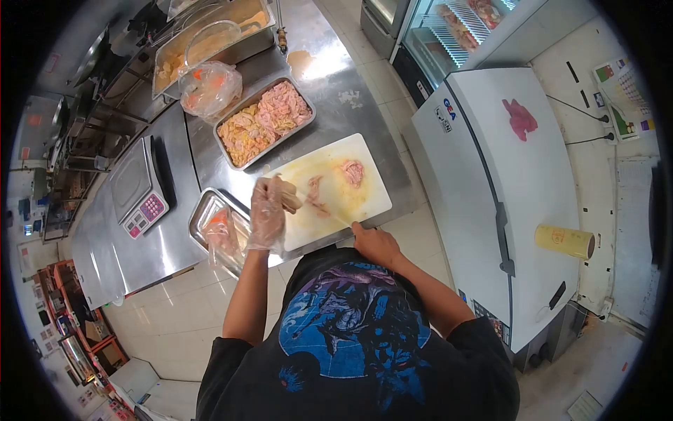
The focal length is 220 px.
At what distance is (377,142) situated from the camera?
626 mm

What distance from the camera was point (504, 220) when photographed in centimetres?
66.6

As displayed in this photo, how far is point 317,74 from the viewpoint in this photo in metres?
1.500

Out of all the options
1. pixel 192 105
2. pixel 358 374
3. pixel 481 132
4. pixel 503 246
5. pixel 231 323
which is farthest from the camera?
pixel 503 246

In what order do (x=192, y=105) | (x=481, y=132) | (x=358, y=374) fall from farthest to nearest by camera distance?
(x=481, y=132) > (x=192, y=105) > (x=358, y=374)

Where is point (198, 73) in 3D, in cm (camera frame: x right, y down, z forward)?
(-45.7, -47.2, 48.2)

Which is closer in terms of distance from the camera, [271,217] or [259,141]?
[271,217]

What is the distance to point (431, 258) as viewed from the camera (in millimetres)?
1512

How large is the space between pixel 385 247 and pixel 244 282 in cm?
33.4

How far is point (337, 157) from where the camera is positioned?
61.9 cm

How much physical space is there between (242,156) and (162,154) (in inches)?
17.85

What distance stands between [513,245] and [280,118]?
3.217 feet

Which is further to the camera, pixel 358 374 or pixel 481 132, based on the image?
pixel 481 132

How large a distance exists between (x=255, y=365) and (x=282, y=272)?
53.22 inches

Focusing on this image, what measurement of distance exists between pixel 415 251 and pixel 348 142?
45.88 inches

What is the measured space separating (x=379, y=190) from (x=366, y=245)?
0.178 metres

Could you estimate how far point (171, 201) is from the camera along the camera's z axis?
2.184 ft

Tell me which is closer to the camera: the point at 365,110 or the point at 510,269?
the point at 365,110

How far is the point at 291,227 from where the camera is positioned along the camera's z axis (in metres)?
0.660

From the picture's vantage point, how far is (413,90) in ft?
4.157

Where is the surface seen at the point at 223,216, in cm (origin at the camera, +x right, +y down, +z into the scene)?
(-35.7, 0.1, 61.3)

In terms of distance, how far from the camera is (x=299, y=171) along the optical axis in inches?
24.61

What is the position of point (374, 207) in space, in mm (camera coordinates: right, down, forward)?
(109, -24, 621)
